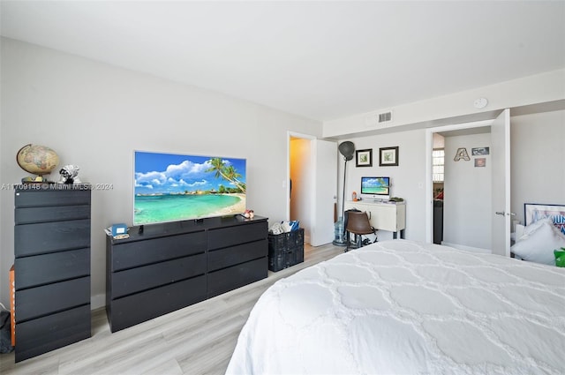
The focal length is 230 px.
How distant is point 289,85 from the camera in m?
2.91

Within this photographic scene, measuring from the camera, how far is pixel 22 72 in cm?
198

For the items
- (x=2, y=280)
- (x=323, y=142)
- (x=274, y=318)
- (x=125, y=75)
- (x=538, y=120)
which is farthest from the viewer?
(x=323, y=142)

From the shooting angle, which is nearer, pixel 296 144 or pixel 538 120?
pixel 538 120

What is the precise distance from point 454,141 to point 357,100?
2251 mm

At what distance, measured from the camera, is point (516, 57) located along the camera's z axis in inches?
88.7

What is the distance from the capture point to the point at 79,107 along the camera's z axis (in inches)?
87.6

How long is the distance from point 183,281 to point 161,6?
230 centimetres

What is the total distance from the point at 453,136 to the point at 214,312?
4823mm

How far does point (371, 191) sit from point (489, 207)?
74.6 inches

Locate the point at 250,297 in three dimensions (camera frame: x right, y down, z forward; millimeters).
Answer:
(-352, 1205, 2543)

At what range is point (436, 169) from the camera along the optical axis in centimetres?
499

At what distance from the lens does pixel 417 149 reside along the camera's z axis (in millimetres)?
3939

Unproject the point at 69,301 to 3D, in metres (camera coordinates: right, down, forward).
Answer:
(-1.66, 0.89, 1.82)

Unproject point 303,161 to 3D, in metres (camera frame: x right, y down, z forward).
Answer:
(0.42, -0.51, 4.68)

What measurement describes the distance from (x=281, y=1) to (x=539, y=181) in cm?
379

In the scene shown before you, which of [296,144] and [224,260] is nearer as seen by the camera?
[224,260]

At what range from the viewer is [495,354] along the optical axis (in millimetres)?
780

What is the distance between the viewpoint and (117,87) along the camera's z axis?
2.42m

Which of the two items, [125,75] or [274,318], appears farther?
[125,75]

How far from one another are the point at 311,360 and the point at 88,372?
1.64 metres

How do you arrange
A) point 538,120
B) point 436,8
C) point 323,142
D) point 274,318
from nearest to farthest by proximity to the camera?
point 274,318, point 436,8, point 538,120, point 323,142

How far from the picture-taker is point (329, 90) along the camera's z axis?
308 cm
